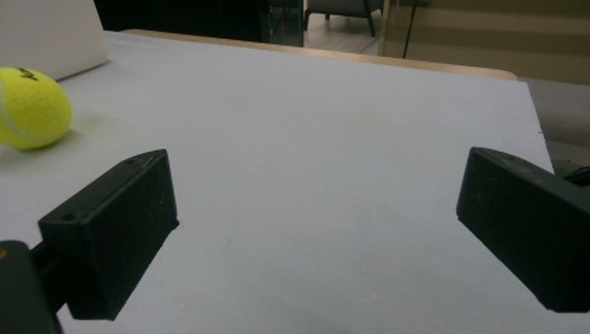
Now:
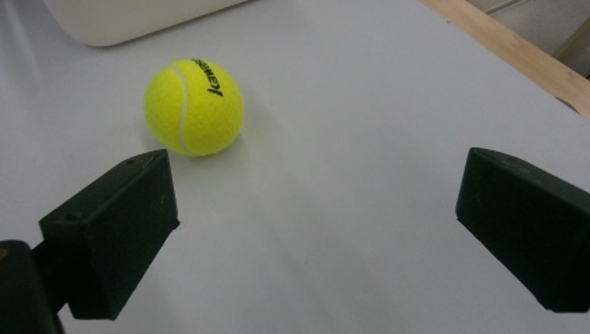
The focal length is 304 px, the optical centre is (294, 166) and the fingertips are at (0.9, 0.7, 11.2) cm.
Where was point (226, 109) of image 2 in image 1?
[43, 88]
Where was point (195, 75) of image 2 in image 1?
[6, 70]
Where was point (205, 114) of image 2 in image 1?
[21, 91]
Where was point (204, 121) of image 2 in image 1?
[22, 96]
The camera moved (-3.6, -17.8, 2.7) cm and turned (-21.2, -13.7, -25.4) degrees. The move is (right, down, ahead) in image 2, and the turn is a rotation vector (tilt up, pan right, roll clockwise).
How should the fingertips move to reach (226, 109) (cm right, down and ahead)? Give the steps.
Same point in image 1: (43, 88)
Lens distortion: small
Corrected for the turn = (43, 88) rotated by (21.2, 13.7, 25.4) degrees = (187, -126)
Shift in y = -126 - 109 = -235 px
Pixels from centre = -126 - 166 = -292 px
Depth = (focal length * move down - pixels from centre * move ahead) / shift = (304 * (-17.8) - (-292) * 2.7) / (-235) = (-5411.2 - (-788.4)) / (-235) = -4622.8 / (-235) = 19.7 cm
Right of the camera = (x - centre x) * depth / focal length = (226 - 294) * 19.7 / 304 = -4.4 cm
Down from the camera = (y - centre y) * depth / focal length = (109 - 166) * 19.7 / 304 = -3.7 cm
Offset = (right, down, depth) - fingertips = (-4.4, -3.7, 19.7) - (0.9, 0.7, 11.2) = (-5.3, -4.4, 8.5) cm
Would the fingertips close on that exact spot? no
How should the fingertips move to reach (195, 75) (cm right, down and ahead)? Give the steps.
Same point in image 1: (6, 70)
Lens distortion: small
Corrected for the turn = (6, 70) rotated by (21.2, 13.7, 25.4) degrees = (158, -163)
Shift in y = -163 - 75 = -238 px
Pixels from centre = -163 - 166 = -329 px
Depth = (focal length * move down - pixels from centre * move ahead) / shift = (304 * (-17.8) - (-329) * 2.7) / (-238) = (-5411.2 - (-888.3)) / (-238) = -4522.9 / (-238) = 19.0 cm
Right of the camera = (x - centre x) * depth / focal length = (195 - 294) * 19.0 / 304 = -6.2 cm
Down from the camera = (y - centre y) * depth / focal length = (75 - 166) * 19.0 / 304 = -5.7 cm
Offset = (right, down, depth) - fingertips = (-6.2, -5.7, 19.0) - (0.9, 0.7, 11.2) = (-7.1, -6.4, 7.8) cm
Would the fingertips close on that exact spot? no
